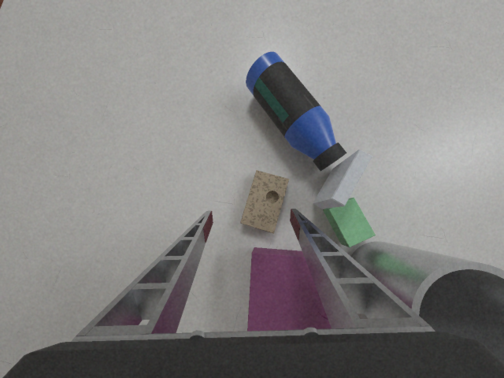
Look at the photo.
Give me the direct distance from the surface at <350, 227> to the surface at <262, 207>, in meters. 0.09 meters
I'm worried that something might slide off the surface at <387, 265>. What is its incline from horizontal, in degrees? 89°
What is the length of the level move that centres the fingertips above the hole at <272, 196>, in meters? 0.03 meters
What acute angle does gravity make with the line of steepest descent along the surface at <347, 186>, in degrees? 90°
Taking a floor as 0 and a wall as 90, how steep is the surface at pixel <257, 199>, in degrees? 0°
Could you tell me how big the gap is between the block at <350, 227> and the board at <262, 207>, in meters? 0.04 meters
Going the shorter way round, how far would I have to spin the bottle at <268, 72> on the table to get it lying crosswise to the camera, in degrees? 57°
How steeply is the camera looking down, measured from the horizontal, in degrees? 80°
